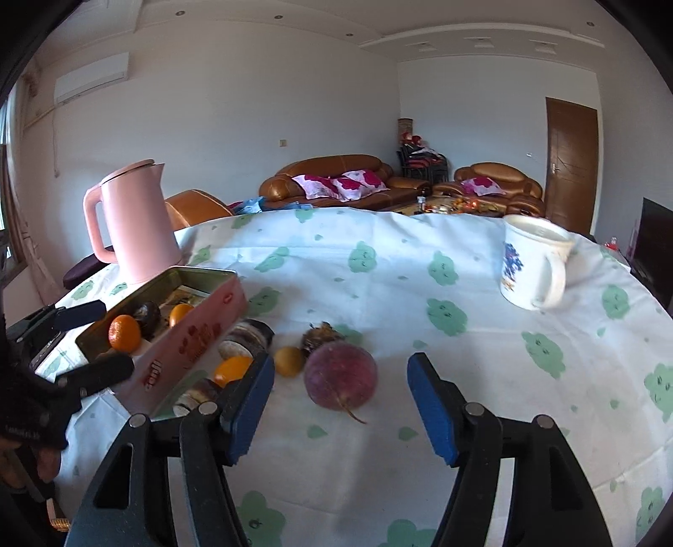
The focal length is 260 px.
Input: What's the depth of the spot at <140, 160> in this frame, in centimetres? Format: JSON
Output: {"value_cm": 162.5}
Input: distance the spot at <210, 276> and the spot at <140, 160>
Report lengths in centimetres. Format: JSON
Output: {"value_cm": 243.6}
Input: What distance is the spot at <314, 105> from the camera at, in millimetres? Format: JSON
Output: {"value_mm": 2705}
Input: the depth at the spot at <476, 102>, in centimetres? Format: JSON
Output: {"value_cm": 281.8}
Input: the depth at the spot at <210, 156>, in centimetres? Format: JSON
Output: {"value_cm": 213.0}
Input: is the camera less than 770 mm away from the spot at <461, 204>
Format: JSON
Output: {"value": false}
